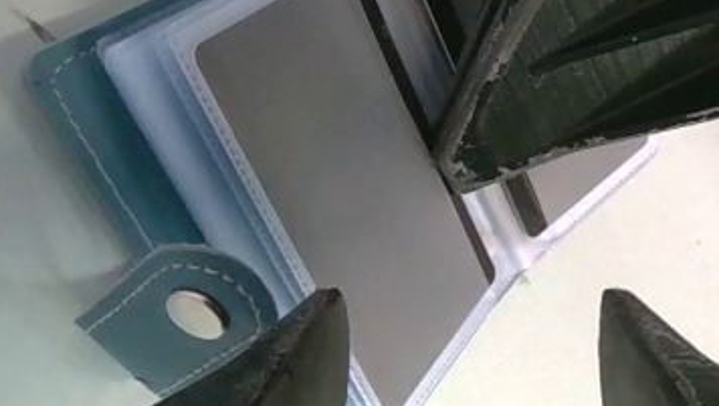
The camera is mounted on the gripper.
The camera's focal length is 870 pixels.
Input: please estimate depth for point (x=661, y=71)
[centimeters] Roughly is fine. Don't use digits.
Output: eighteen centimetres
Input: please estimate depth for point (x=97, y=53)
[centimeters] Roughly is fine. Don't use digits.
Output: sixteen centimetres
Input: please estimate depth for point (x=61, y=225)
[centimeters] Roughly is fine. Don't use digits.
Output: sixteen centimetres
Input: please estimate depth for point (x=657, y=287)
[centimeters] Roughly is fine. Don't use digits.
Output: twenty-eight centimetres
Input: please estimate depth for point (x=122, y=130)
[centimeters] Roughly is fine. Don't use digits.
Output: sixteen centimetres
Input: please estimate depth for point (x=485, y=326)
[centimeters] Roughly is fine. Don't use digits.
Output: twenty-two centimetres
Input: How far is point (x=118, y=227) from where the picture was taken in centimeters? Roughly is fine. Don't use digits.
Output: seventeen centimetres
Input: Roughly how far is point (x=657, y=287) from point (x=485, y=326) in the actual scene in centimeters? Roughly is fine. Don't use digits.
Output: eight centimetres
